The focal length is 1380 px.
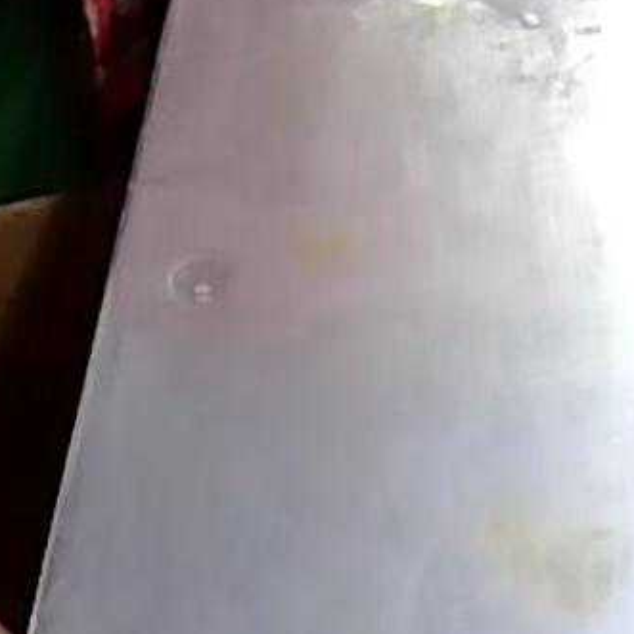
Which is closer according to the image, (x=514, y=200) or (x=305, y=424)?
(x=305, y=424)

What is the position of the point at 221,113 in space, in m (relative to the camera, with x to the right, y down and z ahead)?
(-0.037, -0.078, 0.529)

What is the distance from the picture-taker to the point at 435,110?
51.1 centimetres

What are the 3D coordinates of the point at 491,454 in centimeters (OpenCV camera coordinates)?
(5.2, 4.1, 41.4)

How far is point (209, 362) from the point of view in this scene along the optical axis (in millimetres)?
450

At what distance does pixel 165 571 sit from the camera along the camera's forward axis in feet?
1.317

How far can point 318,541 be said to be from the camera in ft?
1.326

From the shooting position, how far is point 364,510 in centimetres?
40.9

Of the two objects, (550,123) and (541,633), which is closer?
(541,633)

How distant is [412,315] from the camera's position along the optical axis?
0.448 m

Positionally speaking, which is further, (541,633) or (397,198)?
(397,198)

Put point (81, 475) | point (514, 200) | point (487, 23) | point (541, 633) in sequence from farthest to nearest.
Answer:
point (487, 23) → point (514, 200) → point (81, 475) → point (541, 633)

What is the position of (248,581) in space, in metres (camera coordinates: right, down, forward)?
(-0.019, 0.074, 0.398)

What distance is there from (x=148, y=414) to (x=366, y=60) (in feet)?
0.583

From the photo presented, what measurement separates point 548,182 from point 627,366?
0.262 ft

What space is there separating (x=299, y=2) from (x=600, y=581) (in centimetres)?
28.0

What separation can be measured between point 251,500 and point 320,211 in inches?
4.69

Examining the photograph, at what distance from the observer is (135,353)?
0.456 metres

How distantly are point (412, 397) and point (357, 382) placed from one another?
19 millimetres

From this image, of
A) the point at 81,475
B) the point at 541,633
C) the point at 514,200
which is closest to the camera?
the point at 541,633

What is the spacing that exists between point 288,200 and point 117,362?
8.9 centimetres

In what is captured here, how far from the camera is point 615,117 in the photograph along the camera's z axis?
49.4cm

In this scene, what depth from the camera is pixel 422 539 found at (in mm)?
401
